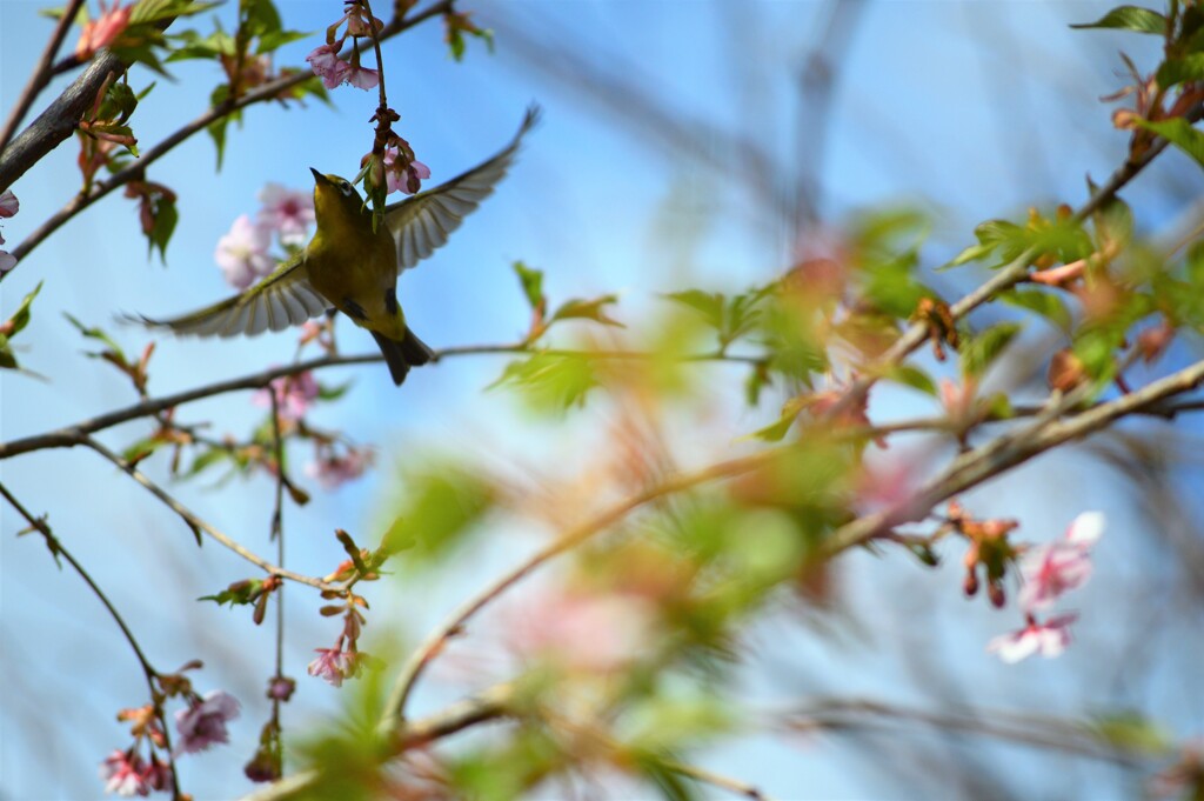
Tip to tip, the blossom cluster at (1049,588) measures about 0.068 metres.
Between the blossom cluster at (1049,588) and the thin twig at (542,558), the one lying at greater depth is the blossom cluster.
